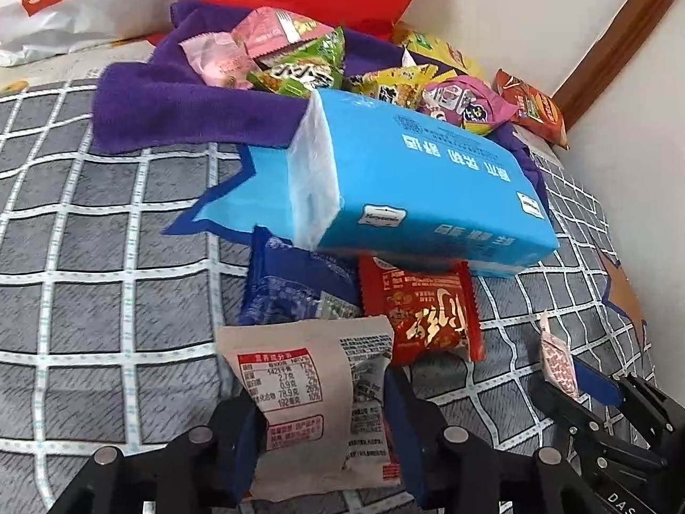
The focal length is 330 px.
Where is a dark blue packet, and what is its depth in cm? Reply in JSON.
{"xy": [292, 284], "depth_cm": 13.4}
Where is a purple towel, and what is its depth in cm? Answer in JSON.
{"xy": [156, 102], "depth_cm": 14.0}
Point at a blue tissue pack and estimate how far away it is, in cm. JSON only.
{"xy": [383, 179], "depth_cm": 12.7}
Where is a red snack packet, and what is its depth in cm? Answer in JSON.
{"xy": [431, 310], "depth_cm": 14.6}
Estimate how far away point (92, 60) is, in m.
0.189
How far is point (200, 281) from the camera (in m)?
0.140
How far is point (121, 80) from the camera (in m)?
0.127
